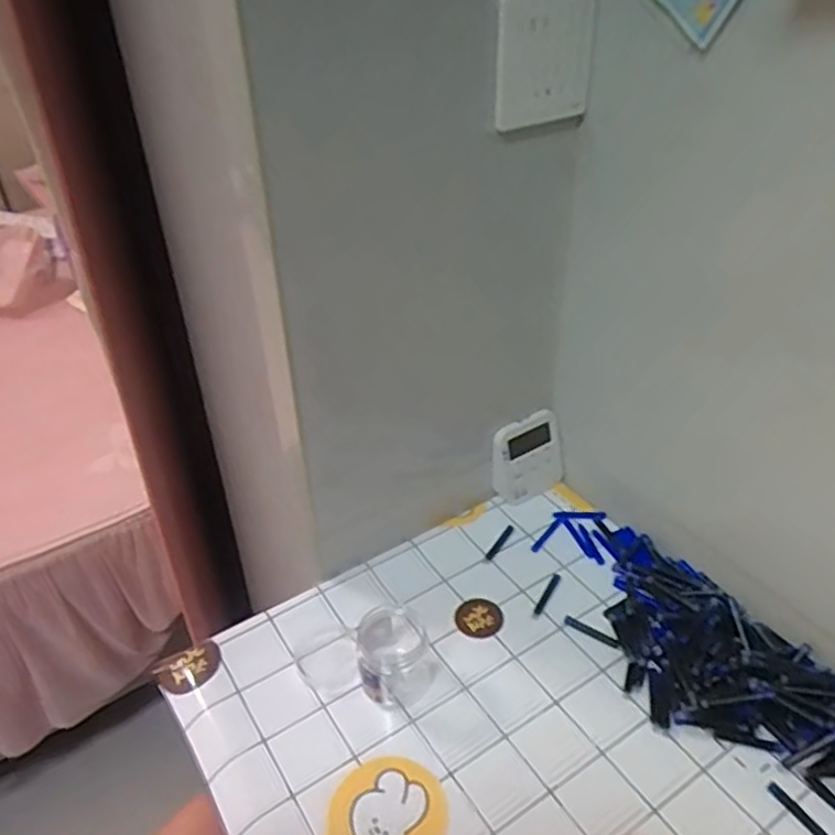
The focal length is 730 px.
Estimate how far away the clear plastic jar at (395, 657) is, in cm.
55.6
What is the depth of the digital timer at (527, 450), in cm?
71.7
